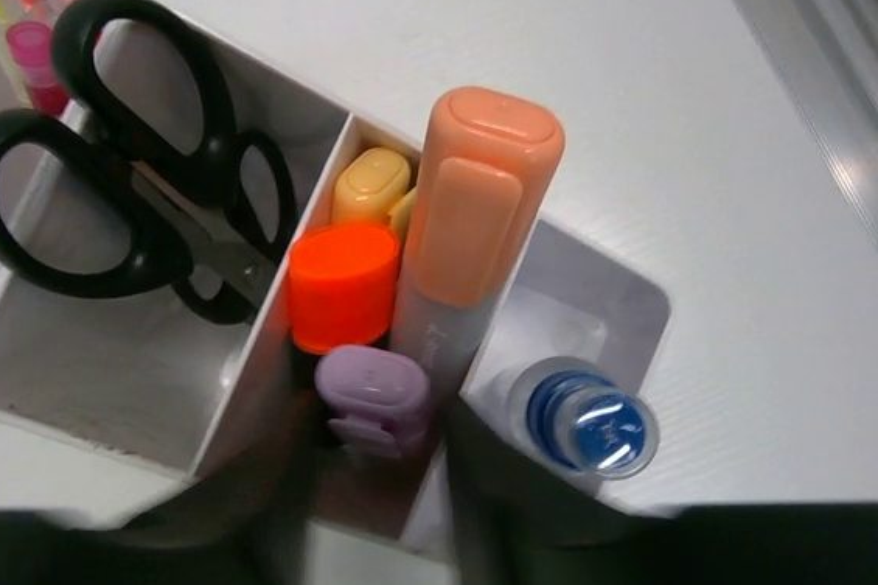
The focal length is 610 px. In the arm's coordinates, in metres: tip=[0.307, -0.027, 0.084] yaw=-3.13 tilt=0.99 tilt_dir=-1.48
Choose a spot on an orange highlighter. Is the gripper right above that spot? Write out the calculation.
Orange highlighter: pixel (493, 150)
Going straight down, the gripper lands at: (380, 406)
Gap right in the image ≈ 0.026 m
Gap up in the image ≈ 0.040 m
Image right, in the arm's axes = (cos(yaw), sin(yaw)) = (cos(-3.13), sin(-3.13)) = (-1.000, -0.012)
Image up, in the arm's axes = (-sin(yaw), cos(yaw)) = (0.012, -1.000)
Move = gap right · image right + gap up · image up = 0.026 · (-1.000, -0.012) + 0.040 · (0.012, -1.000) = (-0.026, -0.040) m
New position = tip + move = (0.307, -0.027) + (-0.026, -0.040) = (0.281, -0.067) m
Length of the move = √((-0.026)² + (-0.040)²) = 0.048 m
Lined up (within 0.02 m)? 0.048 ≥ 0.02, so no
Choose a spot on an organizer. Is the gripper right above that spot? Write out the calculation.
Organizer: pixel (140, 383)
Going straight down, the gripper lands at: (380, 406)
Gap right in the image ≈ -0.076 m
Gap up in the image ≈ 0.007 m
Image right, in the arm's axes = (cos(yaw), sin(yaw)) = (cos(-3.13), sin(-3.13)) = (-1.000, -0.012)
Image up, in the arm's axes = (-sin(yaw), cos(yaw)) = (0.012, -1.000)
Move = gap right · image right + gap up · image up = -0.076 · (-1.000, -0.012) + 0.007 · (0.012, -1.000) = (0.076, -0.006) m
New position = tip + move = (0.307, -0.027) + (0.076, -0.006) = (0.383, -0.033) m
Length of the move = √(0.076² + (-0.006)²) = 0.076 m
Lined up (within 0.02 m)? 0.076 ≥ 0.02, so no
